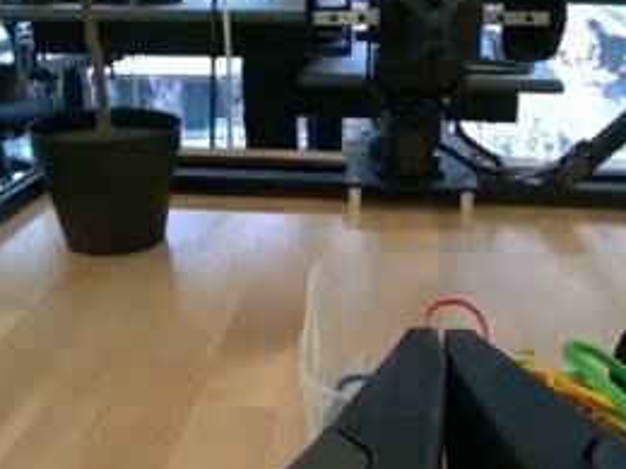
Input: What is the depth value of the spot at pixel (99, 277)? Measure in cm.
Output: Around 58.6 centimetres.
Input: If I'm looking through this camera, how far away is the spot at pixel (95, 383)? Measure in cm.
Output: Around 44.9 centimetres.
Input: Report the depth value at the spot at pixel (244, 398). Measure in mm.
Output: Around 434 millimetres.
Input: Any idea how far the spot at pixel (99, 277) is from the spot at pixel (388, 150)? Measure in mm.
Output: Around 299 millimetres.
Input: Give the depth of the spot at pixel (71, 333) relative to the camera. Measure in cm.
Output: Around 50.5 centimetres.
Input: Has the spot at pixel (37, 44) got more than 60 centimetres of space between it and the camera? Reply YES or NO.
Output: YES.
